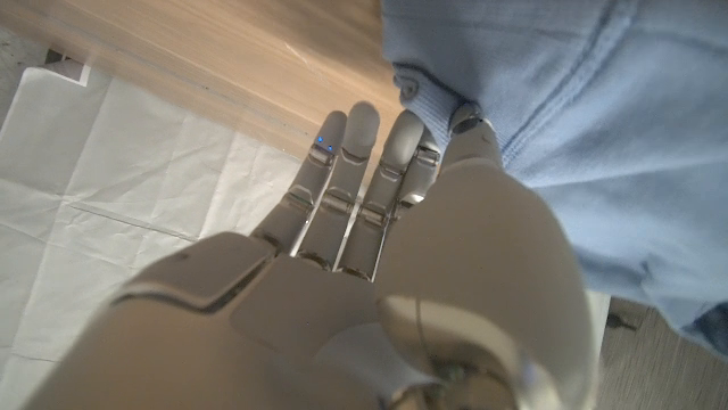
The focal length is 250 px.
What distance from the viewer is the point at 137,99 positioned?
536 millimetres

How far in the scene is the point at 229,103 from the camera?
1.198ft

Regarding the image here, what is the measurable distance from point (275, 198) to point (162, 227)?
9.70 inches

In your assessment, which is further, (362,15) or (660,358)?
(660,358)

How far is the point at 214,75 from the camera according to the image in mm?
279

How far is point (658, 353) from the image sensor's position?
4.621 ft

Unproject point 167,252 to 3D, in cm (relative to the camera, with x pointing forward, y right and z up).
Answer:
(56.7, -45.1, -7.9)

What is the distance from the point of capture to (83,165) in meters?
0.520

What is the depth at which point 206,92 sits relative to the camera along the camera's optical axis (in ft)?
1.190

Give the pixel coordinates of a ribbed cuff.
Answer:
(420, 92)

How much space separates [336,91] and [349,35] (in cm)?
7.1

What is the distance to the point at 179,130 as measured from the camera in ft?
1.838

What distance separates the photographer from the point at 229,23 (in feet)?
0.551

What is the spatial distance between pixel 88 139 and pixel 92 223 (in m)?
0.161

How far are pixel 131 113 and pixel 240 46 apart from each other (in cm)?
53.6

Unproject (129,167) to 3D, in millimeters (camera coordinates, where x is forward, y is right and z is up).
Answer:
(541, -512, 91)

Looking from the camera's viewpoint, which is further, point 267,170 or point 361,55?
point 267,170

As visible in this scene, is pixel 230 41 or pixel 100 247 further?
pixel 100 247
